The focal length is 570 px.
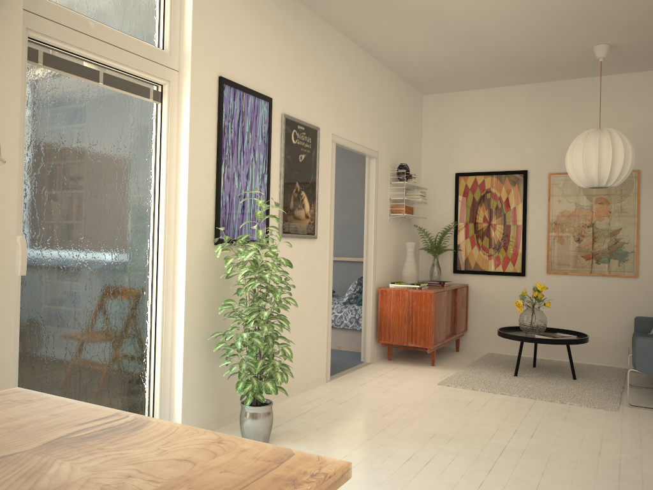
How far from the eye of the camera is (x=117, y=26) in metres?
2.84

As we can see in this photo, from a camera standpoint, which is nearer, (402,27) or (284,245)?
(284,245)

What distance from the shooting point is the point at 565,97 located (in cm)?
588

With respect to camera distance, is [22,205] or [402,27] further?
[402,27]

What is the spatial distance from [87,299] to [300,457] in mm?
2074

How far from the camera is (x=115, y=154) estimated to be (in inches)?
112

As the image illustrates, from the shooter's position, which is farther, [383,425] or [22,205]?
[383,425]

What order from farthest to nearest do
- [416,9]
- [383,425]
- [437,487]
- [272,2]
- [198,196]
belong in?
[416,9], [272,2], [383,425], [198,196], [437,487]

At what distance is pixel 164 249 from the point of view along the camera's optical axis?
3113 millimetres

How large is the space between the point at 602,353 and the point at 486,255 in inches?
59.0

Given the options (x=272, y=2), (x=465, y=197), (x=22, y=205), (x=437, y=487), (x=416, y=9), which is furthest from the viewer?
(x=465, y=197)

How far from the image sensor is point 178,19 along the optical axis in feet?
10.4

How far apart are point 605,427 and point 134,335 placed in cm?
295

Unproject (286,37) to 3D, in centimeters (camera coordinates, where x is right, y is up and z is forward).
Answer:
(-29, 144, 399)

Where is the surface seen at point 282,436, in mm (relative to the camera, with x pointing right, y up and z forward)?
(-259, -1139, 3300)

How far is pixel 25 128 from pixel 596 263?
17.2 ft

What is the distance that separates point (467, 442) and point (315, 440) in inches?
34.4

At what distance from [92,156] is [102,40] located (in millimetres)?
561

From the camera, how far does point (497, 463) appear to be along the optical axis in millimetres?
2957

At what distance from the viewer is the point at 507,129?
242 inches

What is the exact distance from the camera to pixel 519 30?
460 centimetres

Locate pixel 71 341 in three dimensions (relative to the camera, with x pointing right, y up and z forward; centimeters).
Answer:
(-119, -47, 264)

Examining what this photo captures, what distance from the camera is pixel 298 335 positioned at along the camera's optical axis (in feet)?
13.8
